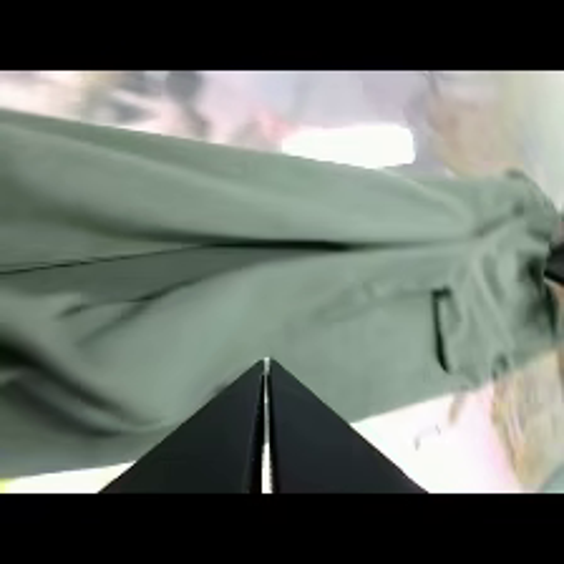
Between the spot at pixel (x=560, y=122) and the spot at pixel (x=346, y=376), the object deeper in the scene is the spot at pixel (x=560, y=122).
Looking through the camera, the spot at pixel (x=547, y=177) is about 0.70m away.
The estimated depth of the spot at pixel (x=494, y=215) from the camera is 0.61m.
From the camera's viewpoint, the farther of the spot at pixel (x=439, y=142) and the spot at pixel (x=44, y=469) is the spot at pixel (x=439, y=142).
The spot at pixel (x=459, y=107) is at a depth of 0.57m.
